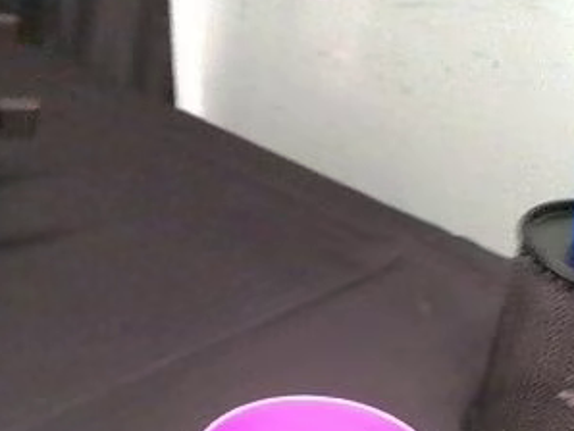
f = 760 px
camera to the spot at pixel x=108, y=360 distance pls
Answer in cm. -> 34.4 centimeters
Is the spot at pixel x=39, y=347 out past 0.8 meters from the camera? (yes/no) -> no
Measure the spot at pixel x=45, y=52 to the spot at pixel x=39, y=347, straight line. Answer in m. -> 0.559 meters
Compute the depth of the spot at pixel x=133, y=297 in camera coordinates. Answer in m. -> 0.395 meters
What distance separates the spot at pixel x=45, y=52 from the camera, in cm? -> 82.8 centimeters
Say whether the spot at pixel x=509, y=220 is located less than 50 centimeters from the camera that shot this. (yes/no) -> no
